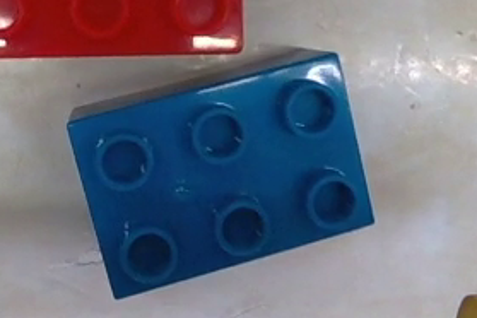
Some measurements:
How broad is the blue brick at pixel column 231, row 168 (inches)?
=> 1.2 inches.
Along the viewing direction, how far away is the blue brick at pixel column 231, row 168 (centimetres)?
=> 11.4 centimetres.
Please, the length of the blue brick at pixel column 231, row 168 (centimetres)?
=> 4.7 centimetres.
